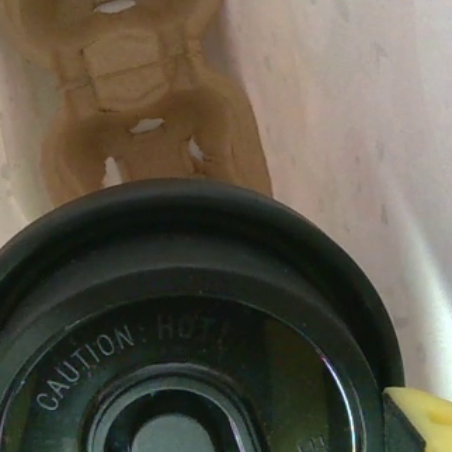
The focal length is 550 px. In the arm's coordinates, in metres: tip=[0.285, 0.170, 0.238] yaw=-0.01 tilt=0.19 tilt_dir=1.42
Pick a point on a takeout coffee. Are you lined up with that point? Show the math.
Takeout coffee: at (170, 376)
Spot straight below the gripper: (177, 422)
Offset right in the picture: about -0.001 m
Offset up in the picture: about 0.014 m
Picture right, in the arm's axes = (cos(yaw), sin(yaw)) = (cos(-0.01), sin(-0.01)) = (1.000, -0.010)
Picture up, in the arm's axes = (-sin(yaw), cos(yaw)) = (0.010, 1.000)
Move = offset right * picture right + offset up * picture up = -0.001 * (1.000, -0.010) + 0.014 * (0.010, 1.000) = (-0.001, 0.014) m
Target = tip + move = (0.285, 0.170) + (-0.001, 0.014) = (0.284, 0.184) m
Distance to move = sqrt((-0.001)^2 + 0.014^2) = 0.014 m
Lined up (within 0.02 m)? 0.014 < 0.02, so yes
